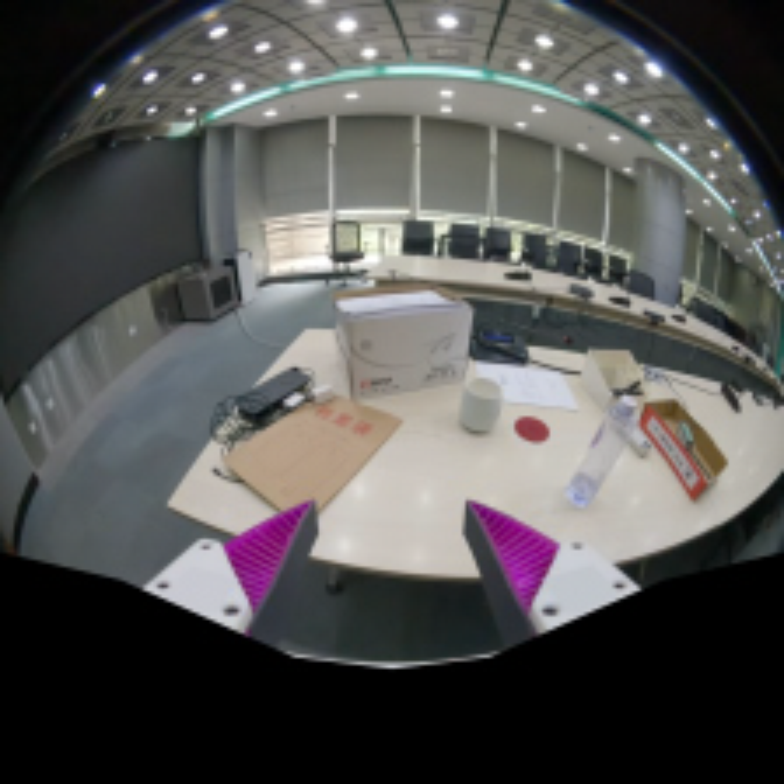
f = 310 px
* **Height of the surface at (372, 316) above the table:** 21.5 centimeters
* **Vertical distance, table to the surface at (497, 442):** 0.0 centimeters
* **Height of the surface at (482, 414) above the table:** 5.6 centimeters
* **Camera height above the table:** 45.1 centimeters
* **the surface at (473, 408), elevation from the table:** 6.5 centimeters
